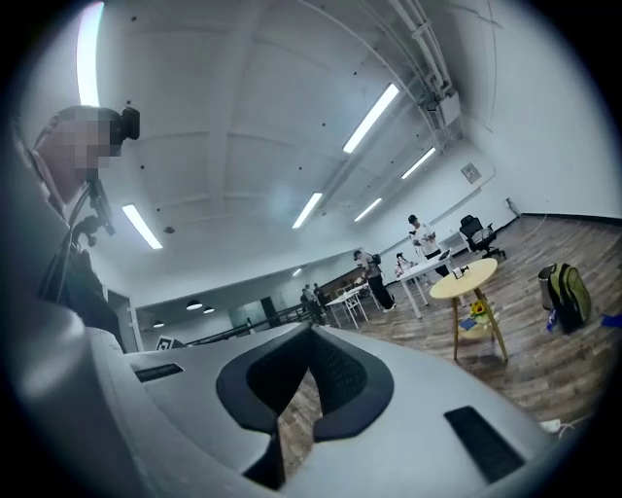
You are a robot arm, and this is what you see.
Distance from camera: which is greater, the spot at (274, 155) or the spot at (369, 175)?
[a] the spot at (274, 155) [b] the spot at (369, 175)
b
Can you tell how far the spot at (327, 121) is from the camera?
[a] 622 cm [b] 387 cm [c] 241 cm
c
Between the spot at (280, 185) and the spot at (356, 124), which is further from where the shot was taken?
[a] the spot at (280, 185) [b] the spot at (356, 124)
a
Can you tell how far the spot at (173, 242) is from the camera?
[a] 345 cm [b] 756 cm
a
